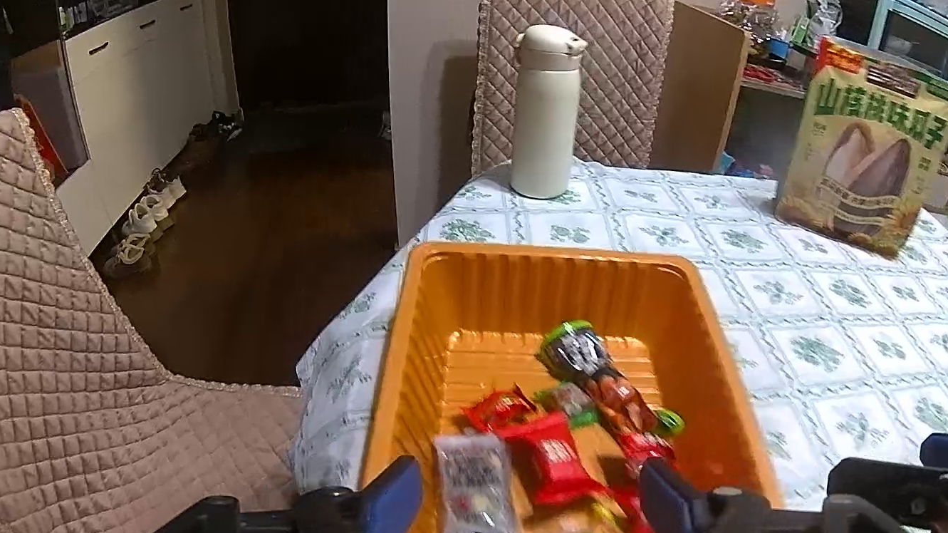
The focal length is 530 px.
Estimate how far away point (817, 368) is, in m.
0.412
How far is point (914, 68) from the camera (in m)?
0.407
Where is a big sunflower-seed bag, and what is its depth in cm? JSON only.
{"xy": [868, 160], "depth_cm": 49.7}
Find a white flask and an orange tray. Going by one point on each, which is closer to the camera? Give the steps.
White flask: pixel (543, 110), depth ≈ 50.5 cm
Orange tray: pixel (431, 321), depth ≈ 36.4 cm
Comparison: 36.4 < 50.5
Answer: orange tray
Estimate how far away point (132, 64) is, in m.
1.513
